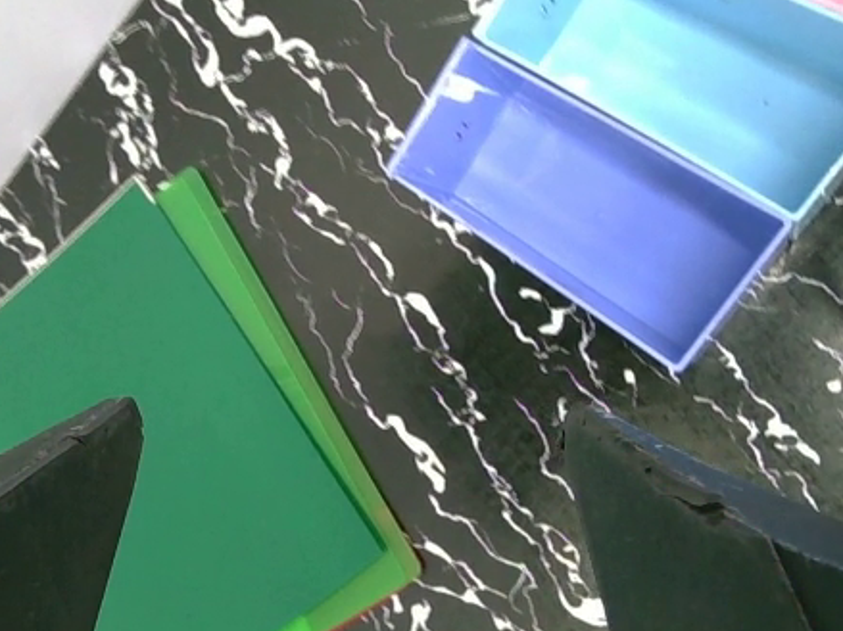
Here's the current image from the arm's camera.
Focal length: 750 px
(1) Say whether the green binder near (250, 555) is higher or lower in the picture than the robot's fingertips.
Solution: The green binder near (250, 555) is lower in the picture.
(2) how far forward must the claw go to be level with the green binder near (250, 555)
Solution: Still 0.105 m.
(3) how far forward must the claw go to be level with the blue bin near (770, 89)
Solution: Still 0.236 m.
